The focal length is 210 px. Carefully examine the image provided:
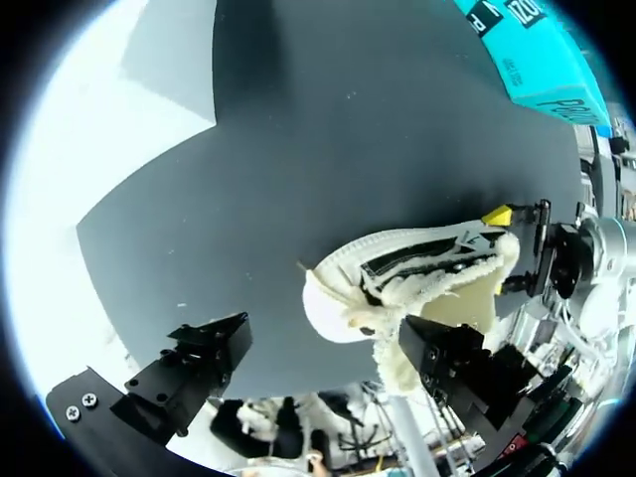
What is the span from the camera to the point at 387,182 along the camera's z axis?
0.204 meters

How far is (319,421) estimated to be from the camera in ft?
4.423

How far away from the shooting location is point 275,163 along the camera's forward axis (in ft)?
0.631

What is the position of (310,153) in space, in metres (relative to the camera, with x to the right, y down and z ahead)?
(-0.013, -0.089, 0.192)

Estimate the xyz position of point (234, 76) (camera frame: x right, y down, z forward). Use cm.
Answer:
(-9.9, -18.5, 15.9)

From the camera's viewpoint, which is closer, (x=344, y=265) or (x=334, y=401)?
(x=344, y=265)

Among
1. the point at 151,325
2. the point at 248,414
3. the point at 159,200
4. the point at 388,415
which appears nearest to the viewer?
the point at 159,200

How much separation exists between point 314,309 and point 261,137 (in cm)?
17.7

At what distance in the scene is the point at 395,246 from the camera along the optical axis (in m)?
0.196

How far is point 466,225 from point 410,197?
0.260 ft

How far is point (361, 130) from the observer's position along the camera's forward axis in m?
0.188

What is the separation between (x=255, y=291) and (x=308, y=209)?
11.0 centimetres

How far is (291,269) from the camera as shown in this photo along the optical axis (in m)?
0.223

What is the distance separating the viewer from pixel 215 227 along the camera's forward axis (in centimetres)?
20.5

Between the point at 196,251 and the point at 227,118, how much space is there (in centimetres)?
15.2

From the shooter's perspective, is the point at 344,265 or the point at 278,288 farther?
the point at 278,288

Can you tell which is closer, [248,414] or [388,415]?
[388,415]

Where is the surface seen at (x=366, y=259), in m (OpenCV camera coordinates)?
(0.040, 0.014, 0.194)

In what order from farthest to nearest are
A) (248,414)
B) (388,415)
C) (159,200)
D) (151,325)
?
(248,414) > (388,415) > (151,325) > (159,200)

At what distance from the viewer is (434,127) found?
7.38 inches

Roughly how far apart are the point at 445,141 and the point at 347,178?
129 millimetres

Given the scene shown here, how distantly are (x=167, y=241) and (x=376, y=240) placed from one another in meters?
0.243

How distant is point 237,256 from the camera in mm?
215
